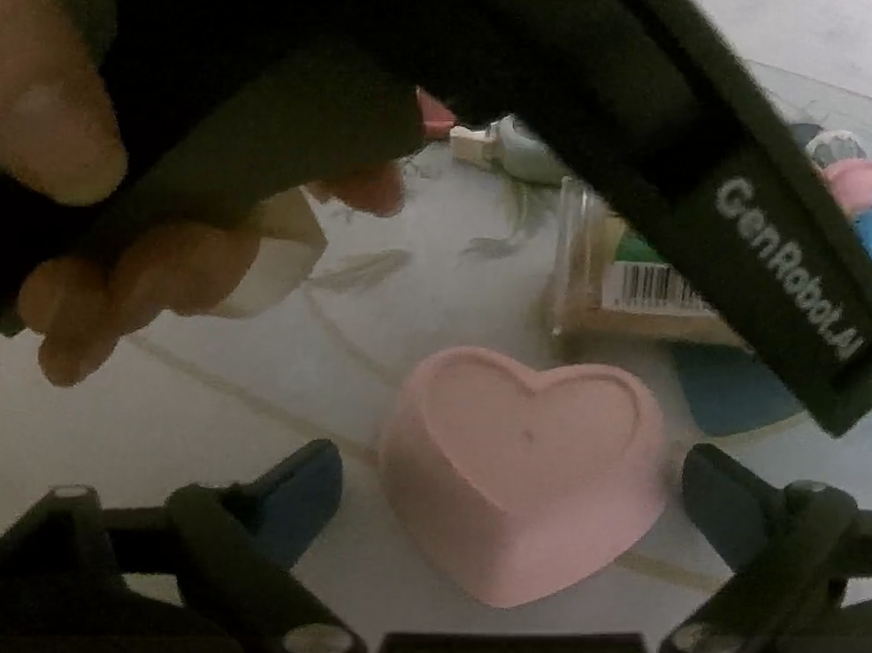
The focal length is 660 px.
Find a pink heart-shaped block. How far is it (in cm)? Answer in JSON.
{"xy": [521, 475], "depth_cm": 12.3}
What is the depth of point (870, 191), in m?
0.226
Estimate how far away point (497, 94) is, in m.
0.078
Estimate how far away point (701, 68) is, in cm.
7.2
